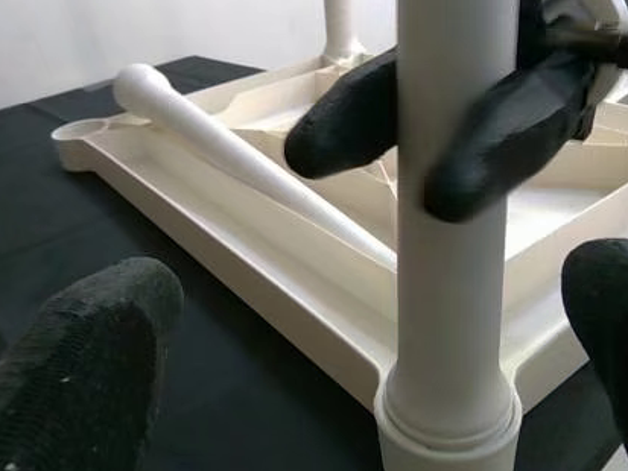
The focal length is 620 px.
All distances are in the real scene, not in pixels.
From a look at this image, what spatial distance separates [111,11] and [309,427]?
68.2 cm

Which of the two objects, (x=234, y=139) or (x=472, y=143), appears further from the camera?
(x=234, y=139)

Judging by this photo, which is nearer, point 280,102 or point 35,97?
point 280,102

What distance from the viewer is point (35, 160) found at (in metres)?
0.573

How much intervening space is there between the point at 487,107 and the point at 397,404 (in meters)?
0.119

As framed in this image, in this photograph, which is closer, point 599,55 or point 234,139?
point 599,55

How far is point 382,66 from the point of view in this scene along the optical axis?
0.538 feet

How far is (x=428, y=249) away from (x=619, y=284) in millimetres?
96

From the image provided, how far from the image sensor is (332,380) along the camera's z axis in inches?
11.29

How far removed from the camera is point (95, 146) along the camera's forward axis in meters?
0.488

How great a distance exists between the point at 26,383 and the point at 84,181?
1.570 feet

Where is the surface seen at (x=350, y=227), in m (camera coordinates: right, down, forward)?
(0.020, -0.005, 0.342)

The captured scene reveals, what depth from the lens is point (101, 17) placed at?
0.776m

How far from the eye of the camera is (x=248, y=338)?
318mm

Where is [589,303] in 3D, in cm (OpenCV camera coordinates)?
(4.1, 1.0, 9.2)

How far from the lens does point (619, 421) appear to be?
0.281 ft

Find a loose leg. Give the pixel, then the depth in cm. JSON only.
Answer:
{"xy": [239, 151], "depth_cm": 42.1}

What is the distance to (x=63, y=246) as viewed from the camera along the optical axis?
425mm
